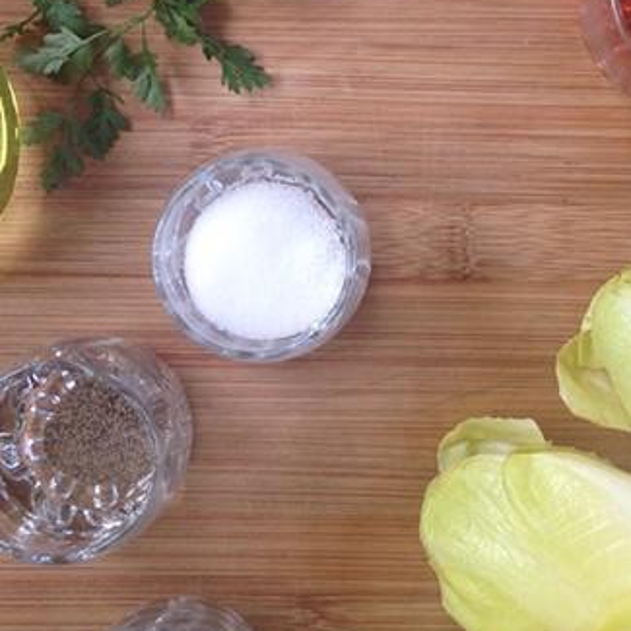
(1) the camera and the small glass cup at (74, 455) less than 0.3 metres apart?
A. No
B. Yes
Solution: A
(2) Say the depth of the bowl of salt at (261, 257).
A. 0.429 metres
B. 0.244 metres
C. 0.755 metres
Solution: A
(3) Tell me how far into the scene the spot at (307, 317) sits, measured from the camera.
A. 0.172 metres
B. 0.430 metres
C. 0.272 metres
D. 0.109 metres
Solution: B
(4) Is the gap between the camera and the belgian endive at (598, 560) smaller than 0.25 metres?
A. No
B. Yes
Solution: A
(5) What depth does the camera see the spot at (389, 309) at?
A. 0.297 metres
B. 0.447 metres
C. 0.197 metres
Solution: B
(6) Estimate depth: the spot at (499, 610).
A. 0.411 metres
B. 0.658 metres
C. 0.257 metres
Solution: A
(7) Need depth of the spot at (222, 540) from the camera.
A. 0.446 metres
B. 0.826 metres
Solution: A
